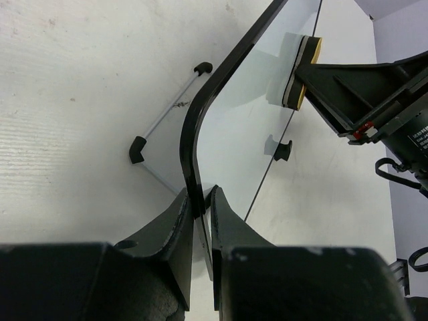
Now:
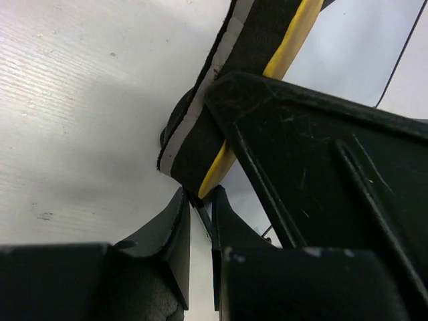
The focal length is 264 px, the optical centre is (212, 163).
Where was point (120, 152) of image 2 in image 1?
[106, 185]
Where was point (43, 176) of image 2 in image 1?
[41, 229]
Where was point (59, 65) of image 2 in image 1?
[26, 122]
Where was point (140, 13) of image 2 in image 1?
[86, 57]
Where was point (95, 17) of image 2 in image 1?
[47, 71]
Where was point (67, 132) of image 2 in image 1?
[51, 181]
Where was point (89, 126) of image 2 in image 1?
[70, 170]
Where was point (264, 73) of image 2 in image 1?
moved
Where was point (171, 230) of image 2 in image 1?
on the gripper
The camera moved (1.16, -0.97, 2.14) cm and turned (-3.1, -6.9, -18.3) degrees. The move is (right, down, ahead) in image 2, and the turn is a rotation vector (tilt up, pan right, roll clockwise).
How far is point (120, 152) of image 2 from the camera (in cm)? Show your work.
In image 1: (106, 185)
Lens distortion: small
Without the rotation = (106, 185) rotated by (3.1, 6.9, 18.3) degrees = (142, 142)
Parallax in x = 142 - 120 = 22 px
Pixels from centre = 142 - 212 = -70 px
Depth = (focal length * move right - pixels from centre * move ahead) / parallax = (264 * 1.16 - (-70) * 2.14) / 22 = (306.24 - (-149.8)) / 22 = 456.04 / 22 = 20.7 cm
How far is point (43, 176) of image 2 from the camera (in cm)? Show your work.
In image 1: (41, 229)
Lens distortion: small
Without the rotation = (41, 229) rotated by (3.1, 6.9, 18.3) degrees = (75, 163)
Parallax in x = 75 - 43 = 32 px
Pixels from centre = 75 - 212 = -137 px
Depth = (focal length * move right - pixels from centre * move ahead) / parallax = (264 * 1.16 - (-137) * 2.14) / 32 = (306.24 - (-293.18)) / 32 = 599.42 / 32 = 18.7 cm
